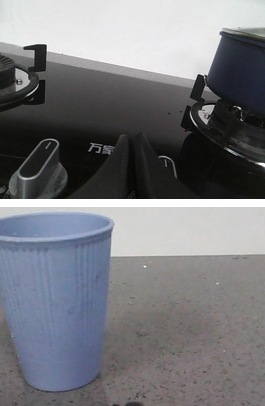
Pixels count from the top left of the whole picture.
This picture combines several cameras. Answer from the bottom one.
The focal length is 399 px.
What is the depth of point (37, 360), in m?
0.259
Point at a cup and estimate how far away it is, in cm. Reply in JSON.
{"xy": [53, 298], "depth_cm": 23.3}
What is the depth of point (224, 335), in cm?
34.3
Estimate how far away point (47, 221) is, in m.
0.286
